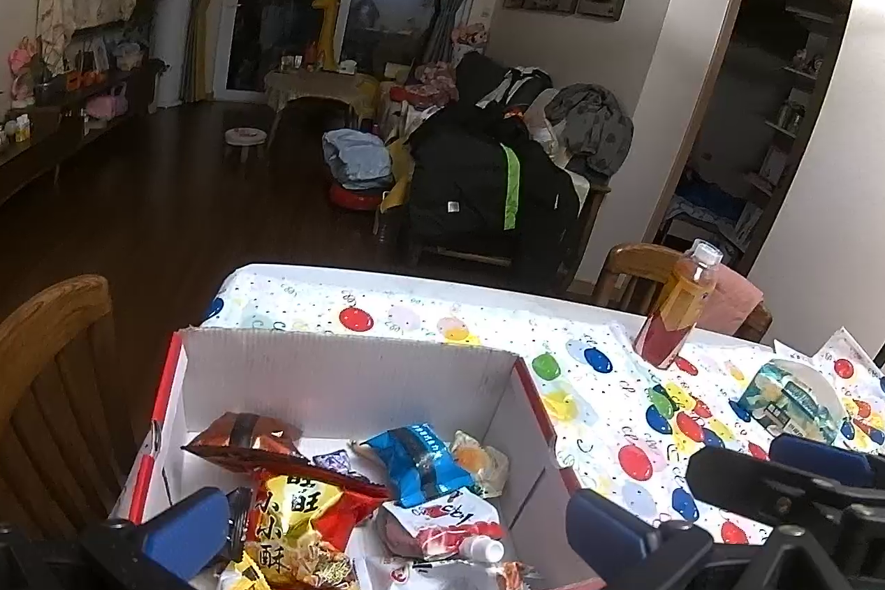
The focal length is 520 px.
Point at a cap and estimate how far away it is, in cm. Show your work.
Location: (479, 549)
Edges: (459, 546), (504, 551)
Size in the image = sqrt((504 - 459)**2 + (551 - 546)**2) = 45 px
Physical size ~ 3.0 cm
Depth = focal length * physical size / size in the image = 520 * 3.0 / 45 = 34.7 cm
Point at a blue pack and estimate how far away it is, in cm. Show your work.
Location: (420, 464)
Edges: (389, 479), (447, 448)
Size in the image = sqrt((447 - 389)**2 + (479 - 448)**2) = 66 px
Physical size ~ 5.1 cm
Depth = focal length * physical size / size in the image = 520 * 5.1 / 66 = 40.2 cm
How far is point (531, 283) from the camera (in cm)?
217.8
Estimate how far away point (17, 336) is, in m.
0.44
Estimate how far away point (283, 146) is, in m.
3.30
